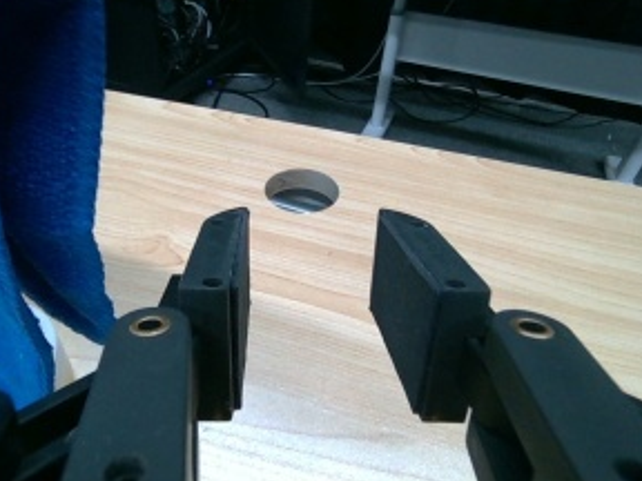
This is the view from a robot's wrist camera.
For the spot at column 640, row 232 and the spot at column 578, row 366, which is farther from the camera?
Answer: spot at column 640, row 232
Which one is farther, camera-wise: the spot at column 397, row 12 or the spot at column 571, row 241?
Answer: spot at column 397, row 12
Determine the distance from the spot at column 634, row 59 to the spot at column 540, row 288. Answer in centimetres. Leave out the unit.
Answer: 134.5
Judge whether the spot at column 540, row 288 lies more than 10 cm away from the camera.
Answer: Yes
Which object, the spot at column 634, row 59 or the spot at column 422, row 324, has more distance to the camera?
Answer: spot at column 634, row 59
